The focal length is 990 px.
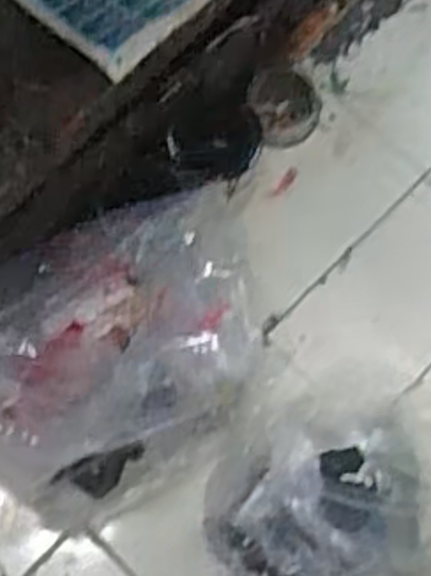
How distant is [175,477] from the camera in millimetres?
1104

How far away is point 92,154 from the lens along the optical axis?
109.0 cm

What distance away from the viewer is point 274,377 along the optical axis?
46.29 inches

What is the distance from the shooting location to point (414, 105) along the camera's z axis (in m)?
1.272

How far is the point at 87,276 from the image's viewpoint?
0.987 metres

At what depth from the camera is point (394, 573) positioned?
1.024 m

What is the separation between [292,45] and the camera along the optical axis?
121.0cm

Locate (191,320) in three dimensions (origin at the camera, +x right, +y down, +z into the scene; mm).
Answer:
(-24, 32, 993)

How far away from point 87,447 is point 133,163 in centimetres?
33.5

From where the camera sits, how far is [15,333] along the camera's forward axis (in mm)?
971

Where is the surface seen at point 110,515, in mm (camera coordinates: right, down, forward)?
(-118, 254, 1121)

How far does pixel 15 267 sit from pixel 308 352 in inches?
15.02

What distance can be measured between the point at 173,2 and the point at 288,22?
1.430 feet

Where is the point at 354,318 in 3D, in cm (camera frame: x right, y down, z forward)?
(16.7, 3.6, 120.0)

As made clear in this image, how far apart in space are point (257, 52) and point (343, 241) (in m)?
0.255

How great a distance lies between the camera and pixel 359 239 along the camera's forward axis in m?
1.227

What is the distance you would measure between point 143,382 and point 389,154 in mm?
495

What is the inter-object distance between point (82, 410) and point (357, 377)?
36.9 cm
